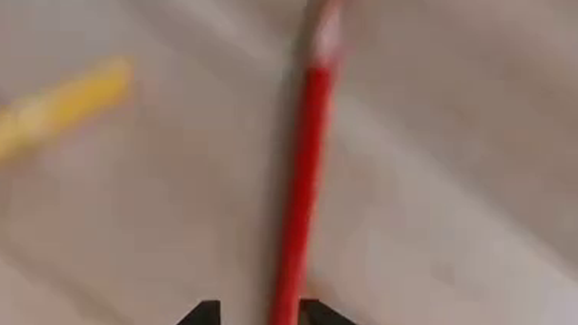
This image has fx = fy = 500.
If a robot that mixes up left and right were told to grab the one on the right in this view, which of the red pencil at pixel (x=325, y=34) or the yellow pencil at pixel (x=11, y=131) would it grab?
the yellow pencil
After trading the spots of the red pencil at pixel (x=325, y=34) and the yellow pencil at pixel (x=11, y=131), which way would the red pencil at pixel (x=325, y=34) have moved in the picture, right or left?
left
